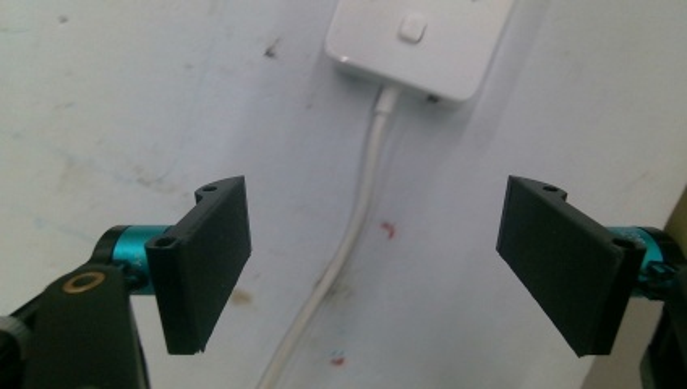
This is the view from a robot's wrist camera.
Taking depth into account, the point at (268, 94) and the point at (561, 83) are 18 cm apart.
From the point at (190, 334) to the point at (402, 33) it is 17 cm.
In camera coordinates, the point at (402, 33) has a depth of 18 cm.
